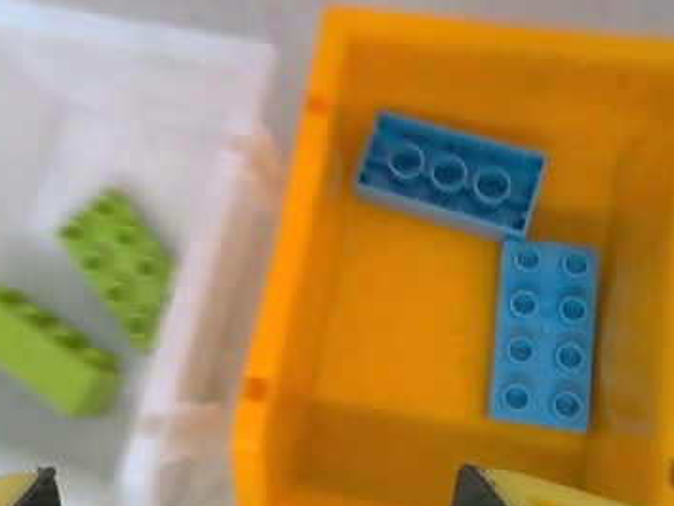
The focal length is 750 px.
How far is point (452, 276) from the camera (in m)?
0.29
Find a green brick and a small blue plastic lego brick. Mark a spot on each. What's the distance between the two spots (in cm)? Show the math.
Green brick: pixel (29, 341), depth: about 27.7 cm
Small blue plastic lego brick: pixel (452, 177), depth: about 27.8 cm
Offset in the image plane: about 16.8 cm
Depth offset = 27.8 - 27.7 = 0.1 cm
Distance = sqrt(offset in the image plane^2 + depth offset^2) = sqrt(16.8^2 + 0.1^2) = 16.8 cm
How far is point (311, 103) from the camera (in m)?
0.23
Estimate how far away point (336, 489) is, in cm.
27.4
